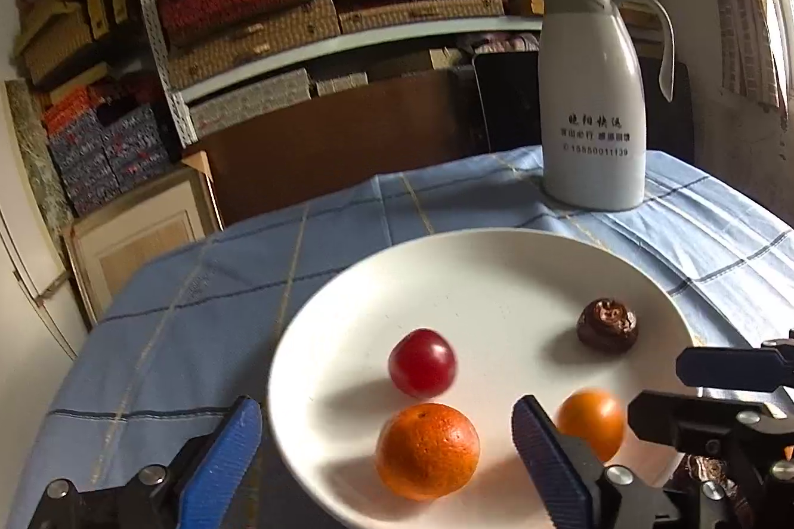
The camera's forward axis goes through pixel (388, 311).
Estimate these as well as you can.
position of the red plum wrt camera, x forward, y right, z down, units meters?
0.188, 0.019, 0.030
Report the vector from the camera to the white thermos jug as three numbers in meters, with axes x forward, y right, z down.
0.295, 0.223, -0.227
